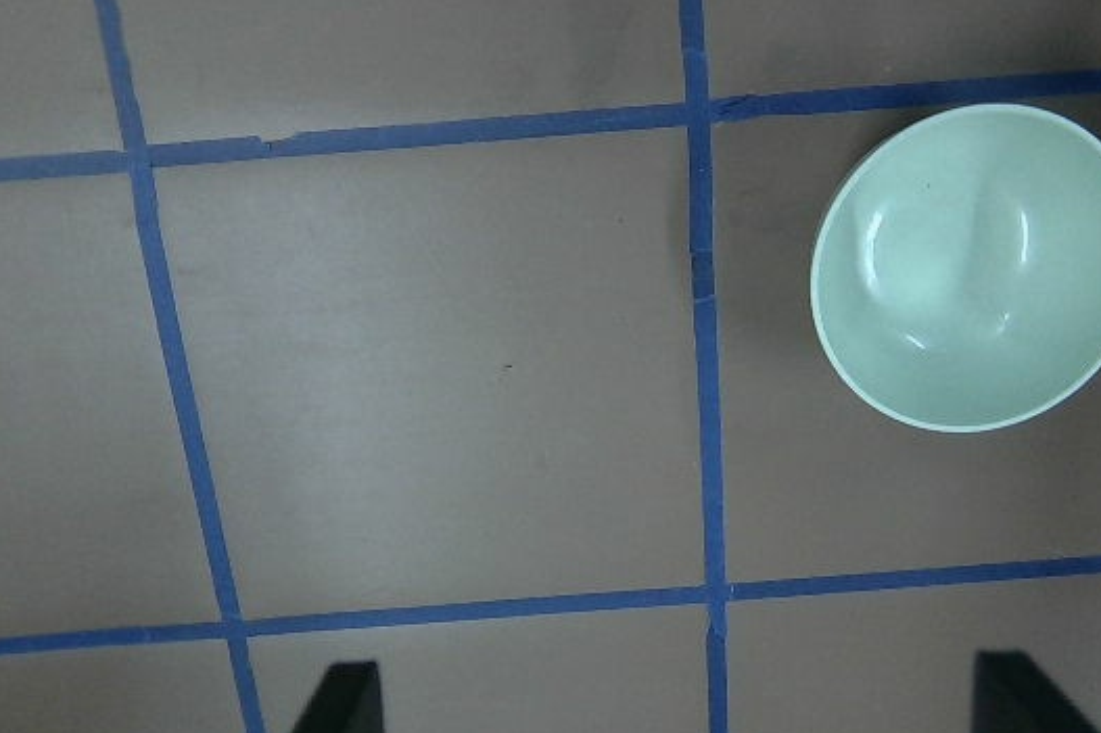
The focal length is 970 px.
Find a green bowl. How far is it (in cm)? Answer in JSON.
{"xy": [982, 245], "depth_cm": 43.7}
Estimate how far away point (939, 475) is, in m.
0.476
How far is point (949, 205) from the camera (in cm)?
43.3
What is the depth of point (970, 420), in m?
0.409
